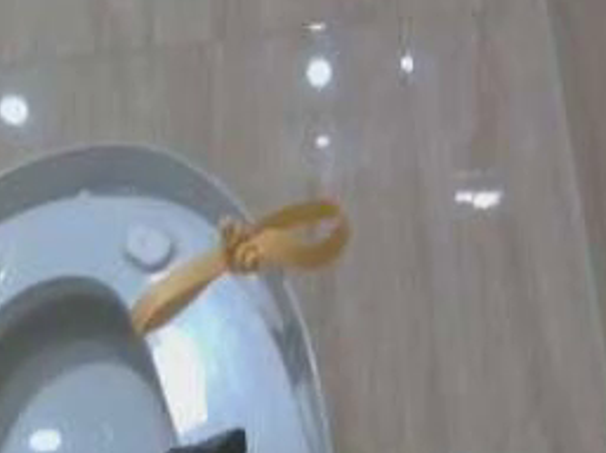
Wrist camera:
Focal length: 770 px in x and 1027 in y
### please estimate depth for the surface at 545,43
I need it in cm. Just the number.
88.4

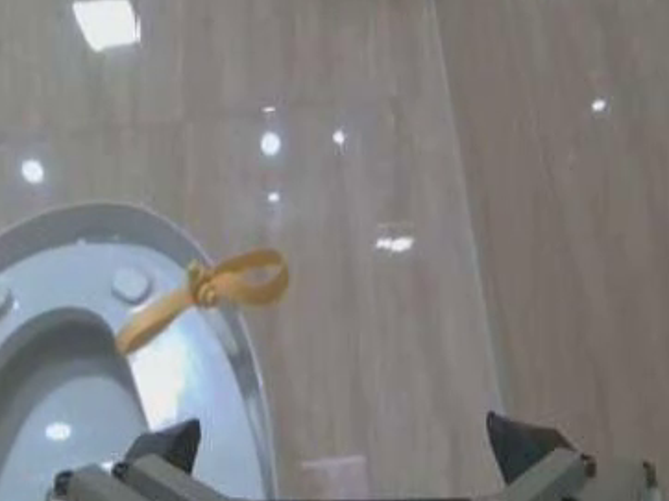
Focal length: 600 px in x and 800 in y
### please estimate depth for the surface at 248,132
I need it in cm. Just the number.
88.8

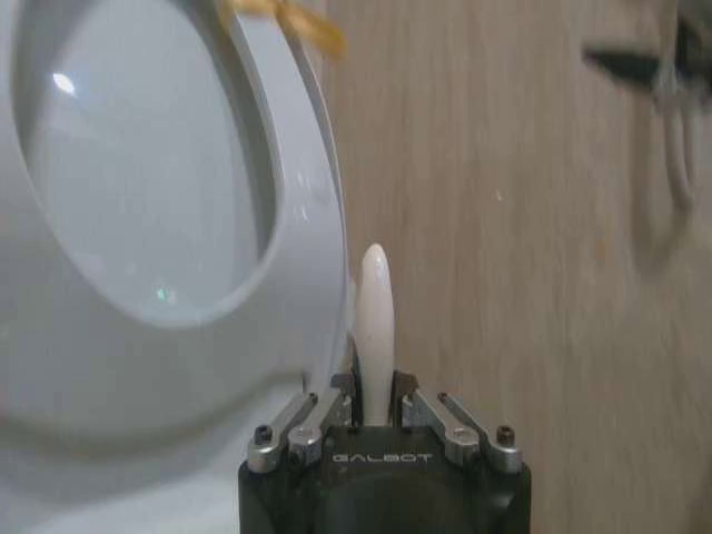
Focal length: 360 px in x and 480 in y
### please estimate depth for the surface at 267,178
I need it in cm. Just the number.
38.1

